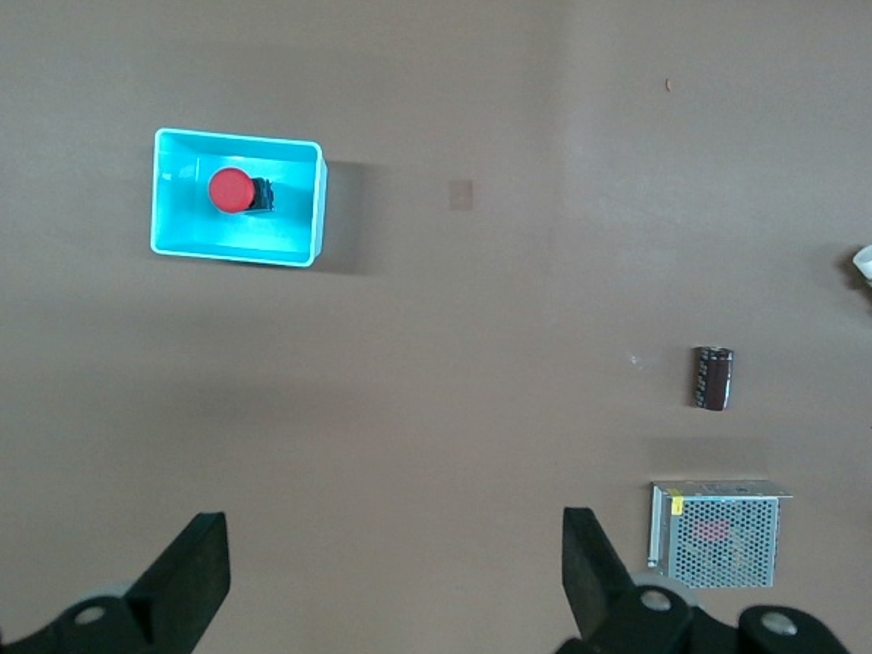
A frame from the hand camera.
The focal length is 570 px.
Query: In the wrist camera image, what side-to-side and up-down translation aligns the tool tip with the red button (m)? Return JSON. Count left and up as positive.
Result: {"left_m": 0.164, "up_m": 0.138}
Query: How far ahead of the fingertips is the red button, measured along the gripper's pointing direction (m)? Return JSON.
Result: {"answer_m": 0.330}
